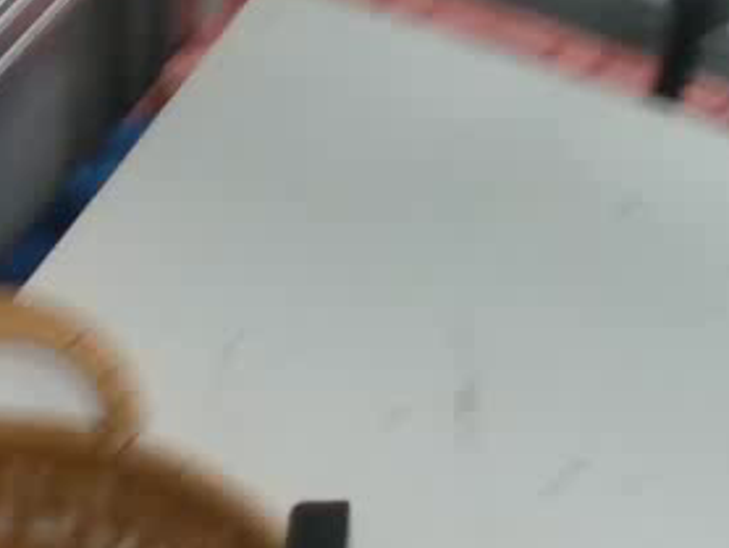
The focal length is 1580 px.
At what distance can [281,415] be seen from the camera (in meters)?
0.679

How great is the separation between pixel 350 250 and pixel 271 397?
0.098 meters

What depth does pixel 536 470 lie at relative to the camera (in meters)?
0.677

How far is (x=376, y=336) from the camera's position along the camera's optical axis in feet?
2.348

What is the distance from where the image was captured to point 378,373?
702 mm

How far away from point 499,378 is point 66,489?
7.97 inches

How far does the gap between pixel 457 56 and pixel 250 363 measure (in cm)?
24.9

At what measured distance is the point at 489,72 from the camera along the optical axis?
856mm

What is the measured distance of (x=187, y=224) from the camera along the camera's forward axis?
0.749 meters

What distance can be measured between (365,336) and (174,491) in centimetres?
14.4

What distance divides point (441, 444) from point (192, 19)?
0.498 meters

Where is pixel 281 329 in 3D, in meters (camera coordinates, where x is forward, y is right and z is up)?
(0.712, -0.037, -0.025)

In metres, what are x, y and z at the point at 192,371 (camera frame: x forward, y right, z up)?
(0.689, -0.074, -0.042)

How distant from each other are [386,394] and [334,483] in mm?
54

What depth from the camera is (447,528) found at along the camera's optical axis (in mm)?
649

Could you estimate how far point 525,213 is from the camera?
2.575ft

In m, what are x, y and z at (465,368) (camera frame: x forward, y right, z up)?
(0.712, 0.045, -0.043)

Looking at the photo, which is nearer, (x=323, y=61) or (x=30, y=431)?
(x=30, y=431)

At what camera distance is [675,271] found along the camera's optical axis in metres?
0.772
